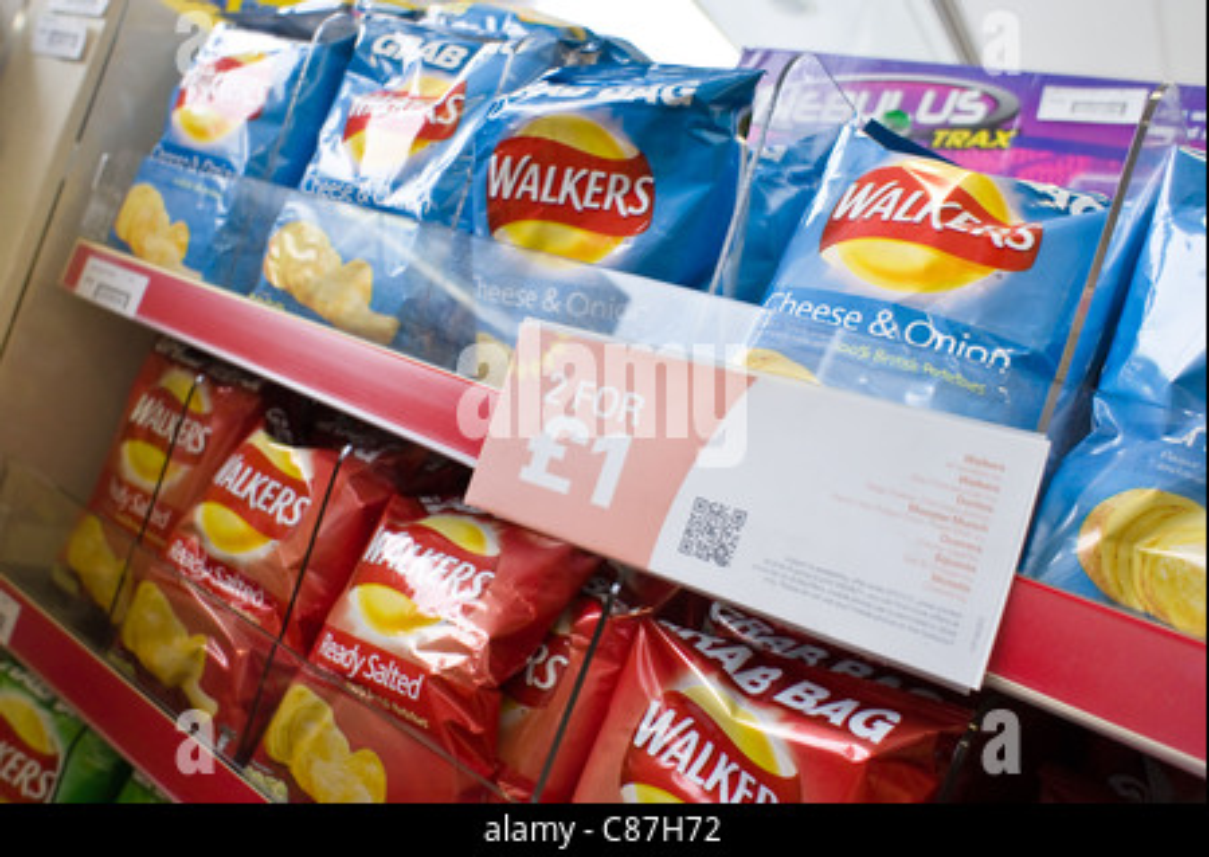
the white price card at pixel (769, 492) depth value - 0.45 m
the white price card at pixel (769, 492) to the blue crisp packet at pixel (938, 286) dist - 0.12 m
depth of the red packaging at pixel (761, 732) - 0.51 m
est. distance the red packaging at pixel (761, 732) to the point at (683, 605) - 0.11 m
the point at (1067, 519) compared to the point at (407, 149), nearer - the point at (1067, 519)
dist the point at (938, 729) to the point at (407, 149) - 0.42 m
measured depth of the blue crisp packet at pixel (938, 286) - 0.49 m
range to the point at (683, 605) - 0.61 m
